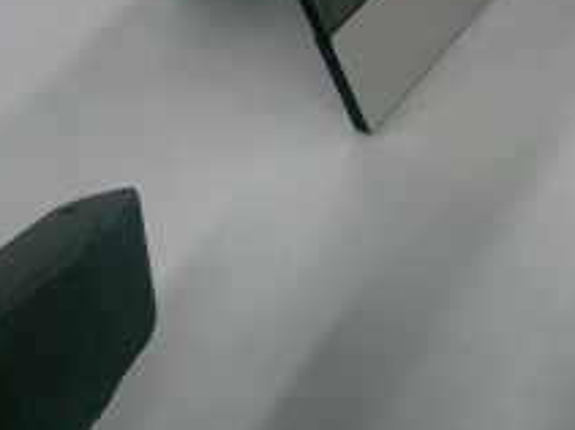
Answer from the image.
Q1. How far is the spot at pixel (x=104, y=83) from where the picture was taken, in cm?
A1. 18.5 centimetres

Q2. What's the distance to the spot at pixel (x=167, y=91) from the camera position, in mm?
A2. 177 millimetres

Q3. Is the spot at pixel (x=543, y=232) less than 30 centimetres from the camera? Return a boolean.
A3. True

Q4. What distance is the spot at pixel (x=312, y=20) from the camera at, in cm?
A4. 12.9 centimetres

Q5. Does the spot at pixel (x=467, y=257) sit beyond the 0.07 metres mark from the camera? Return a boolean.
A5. True

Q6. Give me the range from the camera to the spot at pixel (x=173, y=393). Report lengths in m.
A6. 0.126 metres

